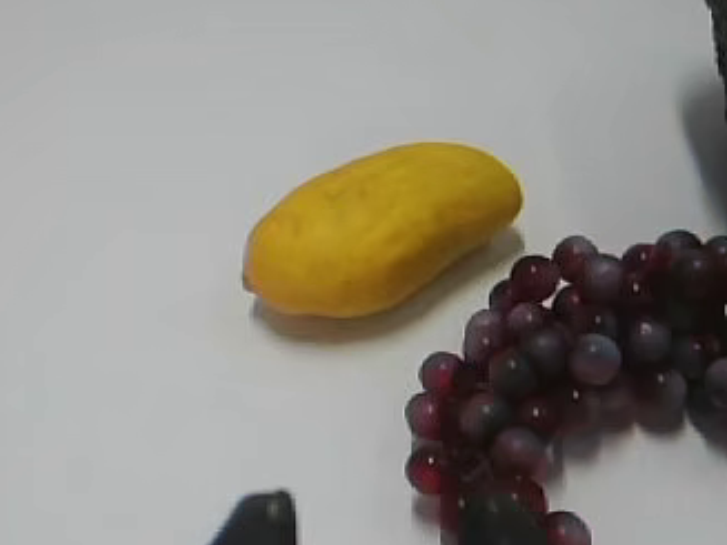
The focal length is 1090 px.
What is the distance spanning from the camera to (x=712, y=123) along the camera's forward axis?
537mm

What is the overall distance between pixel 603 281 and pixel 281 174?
179 mm

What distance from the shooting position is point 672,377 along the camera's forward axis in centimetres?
39.5

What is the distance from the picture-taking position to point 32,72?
0.575m

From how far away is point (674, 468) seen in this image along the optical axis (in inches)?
15.67

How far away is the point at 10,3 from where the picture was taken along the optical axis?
624 millimetres

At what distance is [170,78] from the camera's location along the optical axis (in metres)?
0.569

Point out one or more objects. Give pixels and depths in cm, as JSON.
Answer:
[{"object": "stubby orange-yellow mango-like fruit", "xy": [379, 228], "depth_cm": 41.8}]

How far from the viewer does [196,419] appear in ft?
1.361

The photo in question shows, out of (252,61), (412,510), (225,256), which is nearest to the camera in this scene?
(412,510)

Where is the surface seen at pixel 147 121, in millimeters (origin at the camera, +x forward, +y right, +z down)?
(543, -107, -75)

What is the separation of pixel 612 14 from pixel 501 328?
11.30 inches

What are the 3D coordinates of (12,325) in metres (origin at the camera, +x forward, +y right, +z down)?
(0.448, -0.144, 0.022)

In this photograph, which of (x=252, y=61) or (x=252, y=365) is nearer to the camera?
(x=252, y=365)

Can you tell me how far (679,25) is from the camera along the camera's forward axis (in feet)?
1.966

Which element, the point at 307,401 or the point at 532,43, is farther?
the point at 532,43

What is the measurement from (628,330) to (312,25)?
28.9 centimetres

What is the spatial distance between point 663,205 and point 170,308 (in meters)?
0.225
